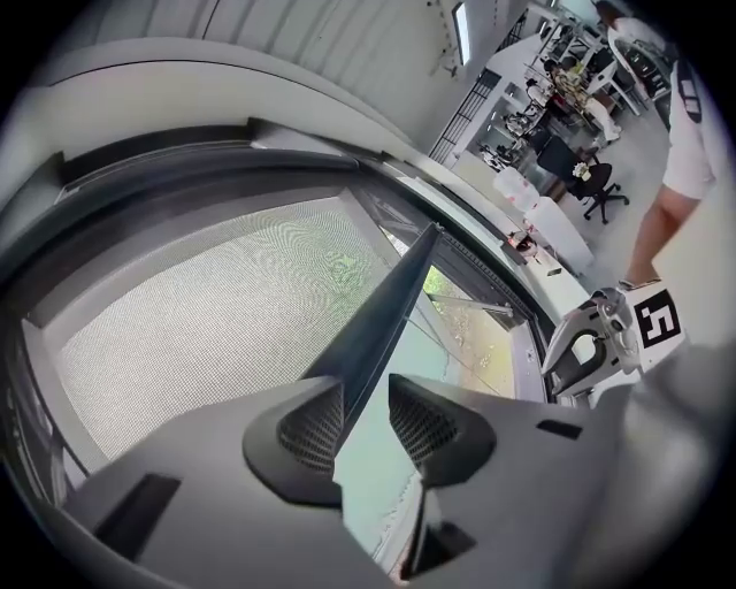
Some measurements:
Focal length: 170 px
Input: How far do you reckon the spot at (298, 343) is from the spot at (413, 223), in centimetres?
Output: It's about 45.8 centimetres.
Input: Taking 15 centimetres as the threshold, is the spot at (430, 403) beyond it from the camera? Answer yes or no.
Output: no
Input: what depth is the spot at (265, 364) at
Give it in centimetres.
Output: Close to 24.2 centimetres.
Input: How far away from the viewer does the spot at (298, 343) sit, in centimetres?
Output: Looks like 29.3 centimetres.
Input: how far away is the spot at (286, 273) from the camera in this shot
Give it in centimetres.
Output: The depth is 32.9 centimetres.
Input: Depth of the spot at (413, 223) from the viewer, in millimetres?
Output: I'd estimate 505 millimetres.
